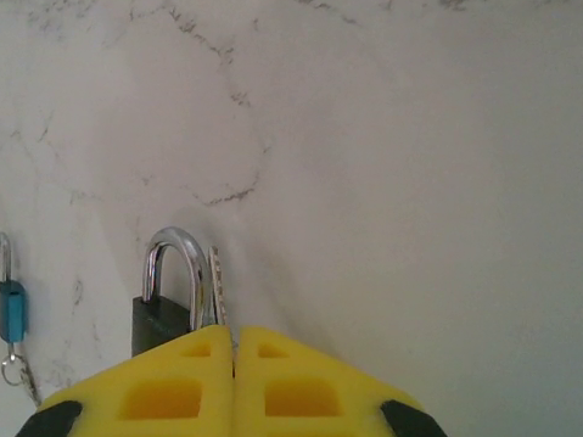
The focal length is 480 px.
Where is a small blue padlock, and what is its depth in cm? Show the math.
Position in the image: (12, 297)
Edge pixels: (5, 233), (14, 342)
Apparent span = sqrt((14 - 5)^2 + (342 - 233)^2) = 109 px
Real span ≈ 5.7 cm
Depth = focal length * real span / apparent span = 480 * 5.7 / 109 = 25.1 cm
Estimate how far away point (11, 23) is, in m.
0.241
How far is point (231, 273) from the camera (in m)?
0.116
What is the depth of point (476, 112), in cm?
7.1
